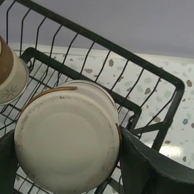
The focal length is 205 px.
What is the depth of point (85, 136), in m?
0.112
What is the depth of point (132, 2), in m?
0.366
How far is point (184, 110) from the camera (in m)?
0.494
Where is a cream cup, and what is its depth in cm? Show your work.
Location: (66, 144)
Edges: (15, 145), (118, 131)
Apparent size = √((118 − 15)² + (145 − 131)²) = 104 px
True size ≈ 6.1 cm
Depth = focal length × true size / apparent size = 205 × 6.1 / 104 = 12.0 cm
